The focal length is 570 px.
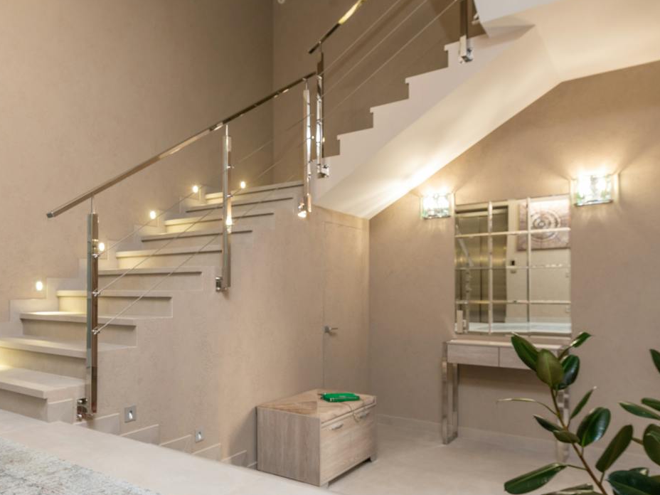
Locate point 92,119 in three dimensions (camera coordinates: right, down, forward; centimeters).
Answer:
(-203, -108, 465)

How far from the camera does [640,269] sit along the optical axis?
4.91 metres

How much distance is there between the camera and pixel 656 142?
4919mm

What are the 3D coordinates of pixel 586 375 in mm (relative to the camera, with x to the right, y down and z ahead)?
(1968, 1046, 5005)

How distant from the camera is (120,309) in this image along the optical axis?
3734 millimetres

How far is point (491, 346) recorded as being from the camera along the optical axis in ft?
16.3

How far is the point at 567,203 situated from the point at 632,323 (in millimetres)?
1068

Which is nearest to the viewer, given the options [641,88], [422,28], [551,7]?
[551,7]

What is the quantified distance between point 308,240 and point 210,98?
2.27 m

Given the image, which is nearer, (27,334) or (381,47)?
(27,334)

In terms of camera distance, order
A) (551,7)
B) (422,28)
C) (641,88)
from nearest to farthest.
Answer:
(551,7), (641,88), (422,28)

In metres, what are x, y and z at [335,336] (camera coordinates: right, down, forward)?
(0.00, 0.81, 5.23)

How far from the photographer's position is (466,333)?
5426 mm

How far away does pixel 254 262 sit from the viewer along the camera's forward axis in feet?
13.8

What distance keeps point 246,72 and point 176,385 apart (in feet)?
14.3

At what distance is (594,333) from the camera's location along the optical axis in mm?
5133

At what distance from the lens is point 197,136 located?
382cm

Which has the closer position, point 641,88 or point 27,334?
point 27,334

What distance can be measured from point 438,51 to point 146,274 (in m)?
3.75

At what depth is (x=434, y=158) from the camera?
17.4 feet

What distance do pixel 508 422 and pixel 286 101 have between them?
4299 mm

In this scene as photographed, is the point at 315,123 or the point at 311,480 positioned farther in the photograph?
the point at 315,123

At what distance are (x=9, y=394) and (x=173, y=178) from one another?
307 centimetres
